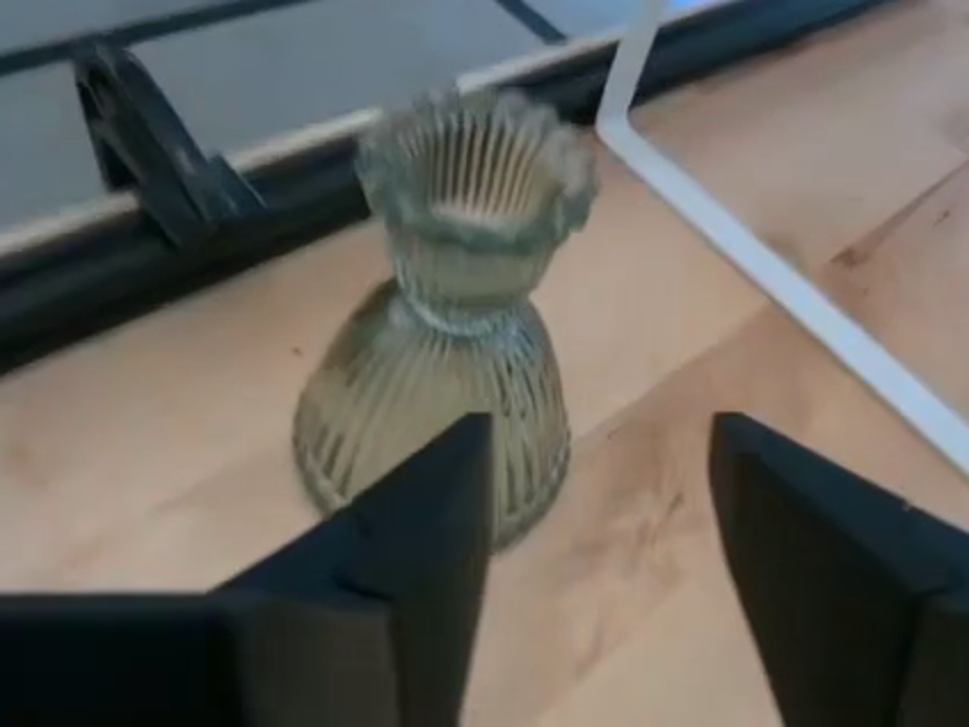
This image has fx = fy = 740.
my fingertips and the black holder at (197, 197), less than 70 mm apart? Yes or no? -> no
